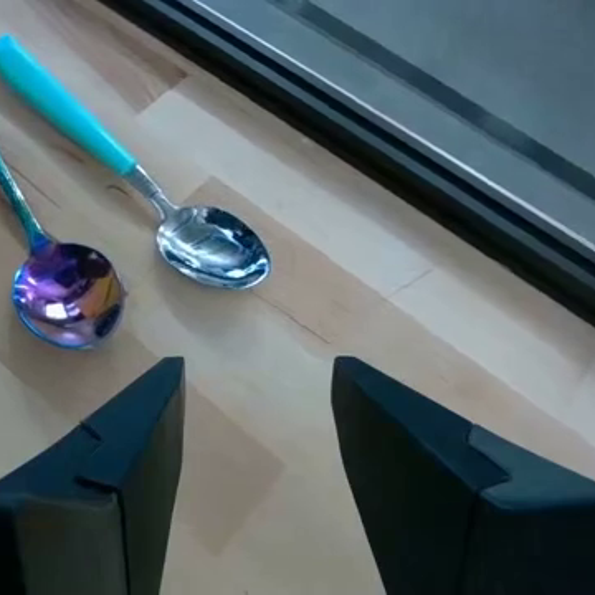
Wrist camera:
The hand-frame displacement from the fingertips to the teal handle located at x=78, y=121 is 8.1 centimeters to the left, 4.3 centimeters up and 18.2 centimeters forward.
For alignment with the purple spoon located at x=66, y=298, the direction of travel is left.
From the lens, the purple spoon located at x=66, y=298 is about 20.6 centimeters away.
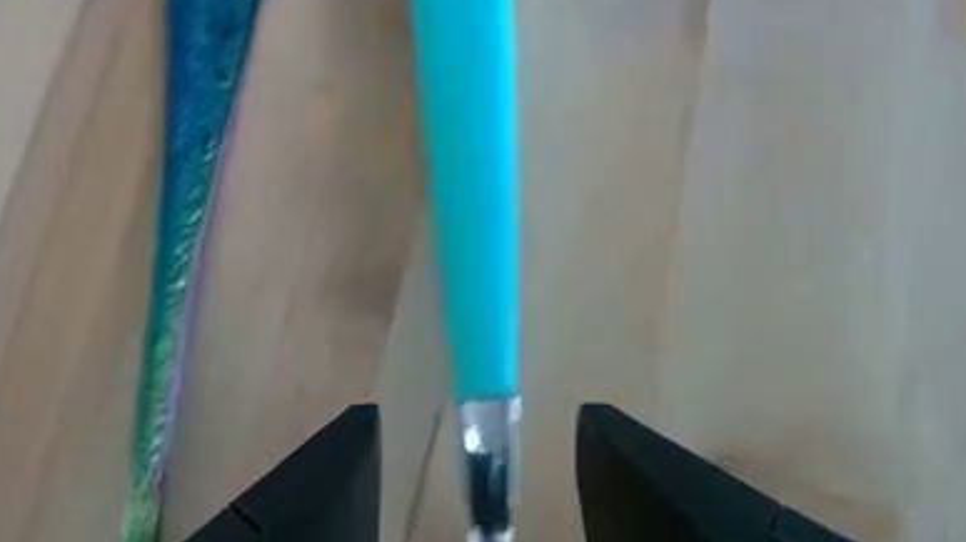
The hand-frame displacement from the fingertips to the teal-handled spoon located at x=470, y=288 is 0.3 centimeters to the left, 1.6 centimeters up and 2.2 centimeters forward.
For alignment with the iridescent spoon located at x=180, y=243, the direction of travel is left.
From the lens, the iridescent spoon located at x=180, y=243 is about 13.9 centimeters away.
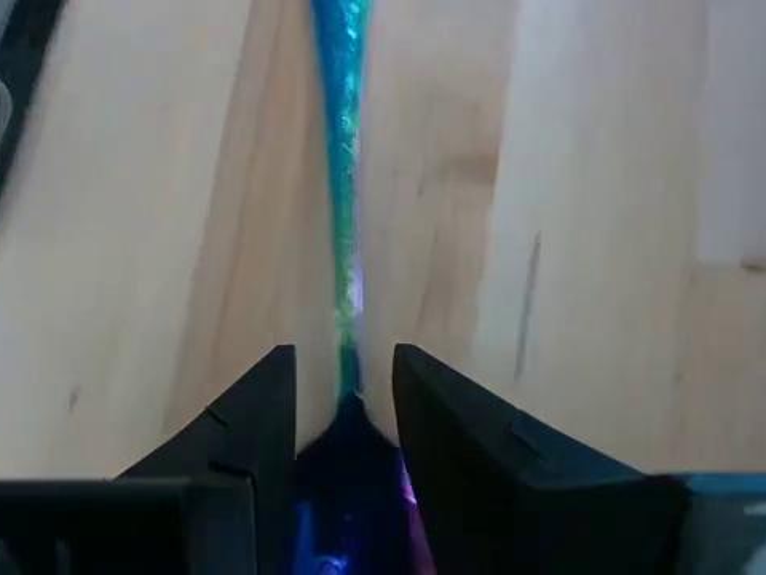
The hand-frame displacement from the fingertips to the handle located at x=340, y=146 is 0.2 centimeters to the left, 4.2 centimeters up and 4.7 centimeters forward.
